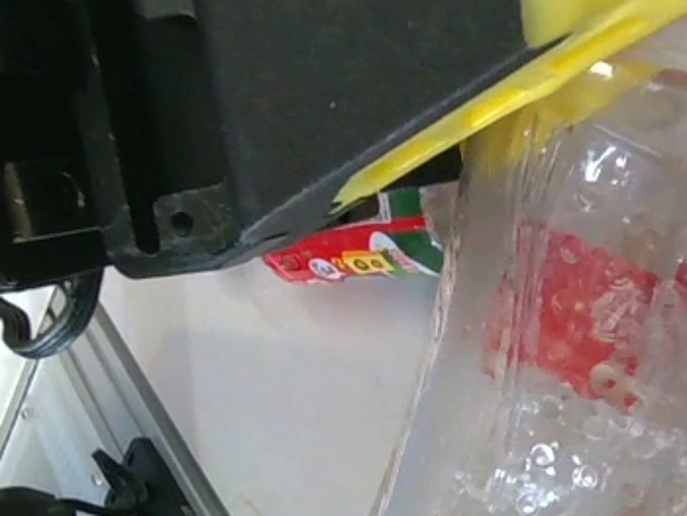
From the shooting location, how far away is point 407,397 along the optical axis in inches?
14.68

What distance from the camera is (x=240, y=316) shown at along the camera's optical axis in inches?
19.23

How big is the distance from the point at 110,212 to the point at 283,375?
36.1 cm

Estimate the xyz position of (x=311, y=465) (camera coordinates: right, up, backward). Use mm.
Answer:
(-18, -114, -416)

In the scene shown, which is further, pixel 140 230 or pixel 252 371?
pixel 252 371

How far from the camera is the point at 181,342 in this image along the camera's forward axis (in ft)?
1.758

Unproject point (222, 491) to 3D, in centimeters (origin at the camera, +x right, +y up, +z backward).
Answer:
(-7.4, -14.4, -47.1)

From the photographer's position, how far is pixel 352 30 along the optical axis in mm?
71

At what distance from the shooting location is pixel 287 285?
459 millimetres

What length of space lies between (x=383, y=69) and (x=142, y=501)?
49.9 centimetres

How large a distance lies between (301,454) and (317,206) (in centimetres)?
36.0

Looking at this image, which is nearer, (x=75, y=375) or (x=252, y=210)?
(x=252, y=210)

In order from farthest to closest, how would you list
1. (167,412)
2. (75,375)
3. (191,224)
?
(75,375) → (167,412) → (191,224)

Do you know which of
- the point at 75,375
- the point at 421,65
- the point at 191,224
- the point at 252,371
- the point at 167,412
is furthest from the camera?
the point at 75,375

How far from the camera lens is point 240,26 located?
0.076 metres

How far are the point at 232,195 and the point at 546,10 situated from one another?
3.6cm

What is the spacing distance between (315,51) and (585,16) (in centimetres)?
2.4

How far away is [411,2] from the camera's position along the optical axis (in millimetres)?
69

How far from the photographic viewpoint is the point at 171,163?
3.73 inches

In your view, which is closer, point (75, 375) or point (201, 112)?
point (201, 112)

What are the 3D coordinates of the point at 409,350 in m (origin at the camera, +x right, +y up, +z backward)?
(0.033, -0.046, -0.377)

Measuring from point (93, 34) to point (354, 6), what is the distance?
0.033 meters

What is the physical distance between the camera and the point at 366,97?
0.072m
